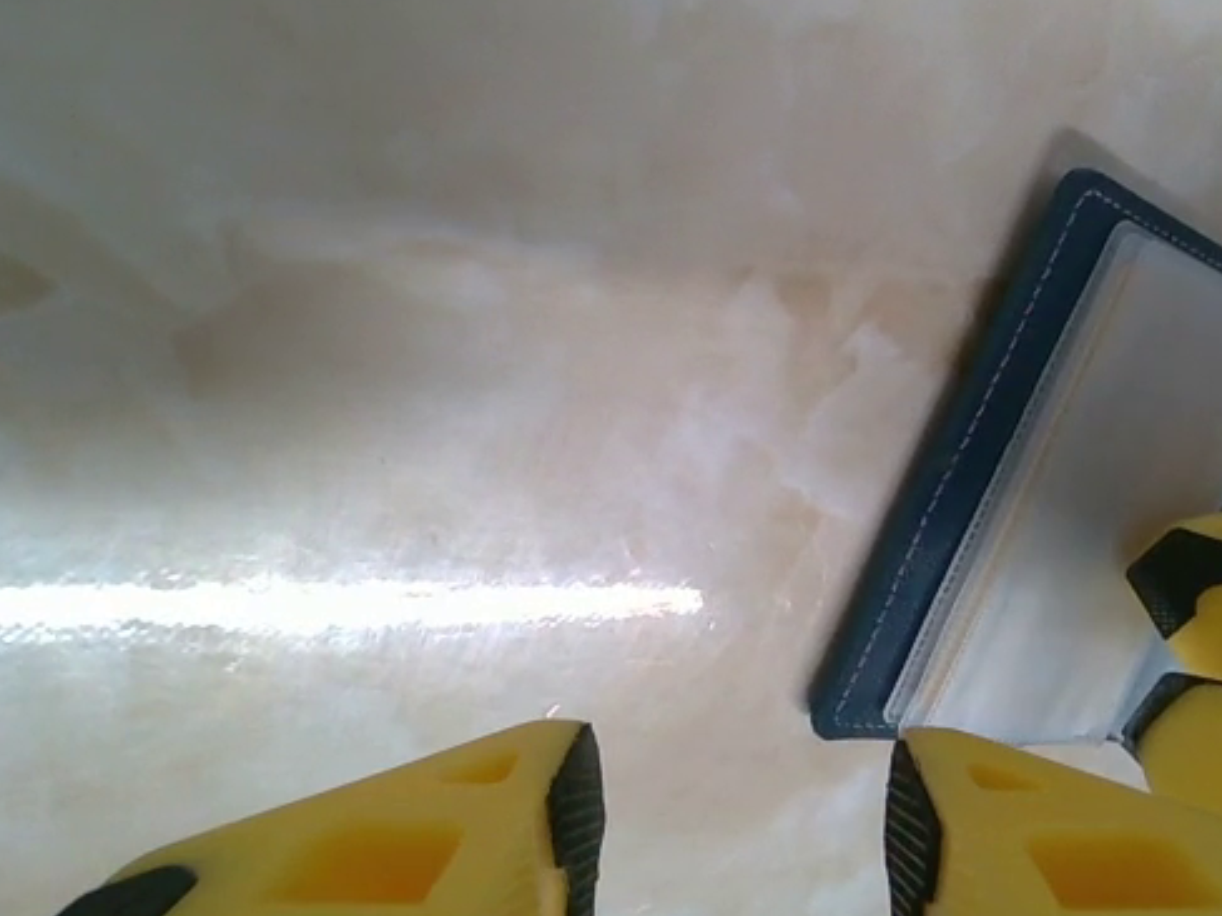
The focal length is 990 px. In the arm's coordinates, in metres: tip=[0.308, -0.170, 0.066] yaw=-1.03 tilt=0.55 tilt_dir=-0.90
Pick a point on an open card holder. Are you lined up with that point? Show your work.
Open card holder: pixel (1117, 475)
Spot straight below the gripper: (545, 534)
Gap right in the image ≈ 0.103 m
Gap up in the image ≈ -0.012 m (as if seen from straight overhead; perspective puts the point's pixel above the landing spot)
Image right, in the arm's axes = (cos(yaw), sin(yaw)) = (cos(-1.03), sin(-1.03)) = (0.515, -0.857)
Image up, in the arm's axes = (-sin(yaw), cos(yaw)) = (0.857, 0.515)
Move = gap right * image right + gap up * image up = 0.103 * (0.515, -0.857) + (-0.012) * (0.857, 0.515) = (0.043, -0.094) m
New position = tip + move = (0.308, -0.170) + (0.043, -0.094) = (0.351, -0.264) m
Distance to move = sqrt(0.043^2 + (-0.094)^2) = 0.103 m
Lined up (within 0.02 m)? 0.103 >= 0.02, so no
